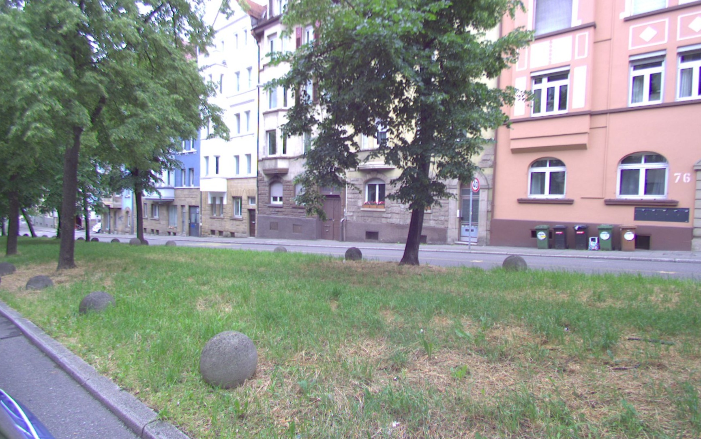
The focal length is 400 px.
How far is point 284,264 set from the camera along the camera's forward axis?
363 inches

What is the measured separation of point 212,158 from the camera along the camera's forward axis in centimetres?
3256

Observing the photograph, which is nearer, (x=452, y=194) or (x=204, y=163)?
(x=452, y=194)

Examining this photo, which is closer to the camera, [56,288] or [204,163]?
[56,288]

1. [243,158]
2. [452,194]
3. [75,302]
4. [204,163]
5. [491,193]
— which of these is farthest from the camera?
[204,163]

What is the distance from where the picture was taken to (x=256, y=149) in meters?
30.0

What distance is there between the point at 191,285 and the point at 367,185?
1668 centimetres

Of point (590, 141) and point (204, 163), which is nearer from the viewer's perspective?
point (590, 141)

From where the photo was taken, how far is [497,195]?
58.9 ft

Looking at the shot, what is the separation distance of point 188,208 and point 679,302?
3780cm

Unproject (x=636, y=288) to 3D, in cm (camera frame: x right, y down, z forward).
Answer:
(416, 97, 592)

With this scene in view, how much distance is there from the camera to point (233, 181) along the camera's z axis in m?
32.3

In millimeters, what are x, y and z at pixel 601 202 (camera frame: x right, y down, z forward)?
(9462, -639, 15329)

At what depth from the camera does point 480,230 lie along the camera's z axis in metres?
18.5

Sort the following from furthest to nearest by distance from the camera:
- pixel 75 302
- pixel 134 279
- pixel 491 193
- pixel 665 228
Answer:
pixel 491 193 > pixel 665 228 > pixel 134 279 > pixel 75 302

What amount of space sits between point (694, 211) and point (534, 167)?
5434 mm

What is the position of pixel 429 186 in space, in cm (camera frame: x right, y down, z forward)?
(153, -62, 780)

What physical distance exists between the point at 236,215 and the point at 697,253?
2849 cm

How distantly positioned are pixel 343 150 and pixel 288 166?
64.7 feet

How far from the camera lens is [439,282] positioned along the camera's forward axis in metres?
6.60

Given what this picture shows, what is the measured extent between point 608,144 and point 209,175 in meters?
27.4

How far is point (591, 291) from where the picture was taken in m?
5.79

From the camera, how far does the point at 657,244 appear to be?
14.1 metres
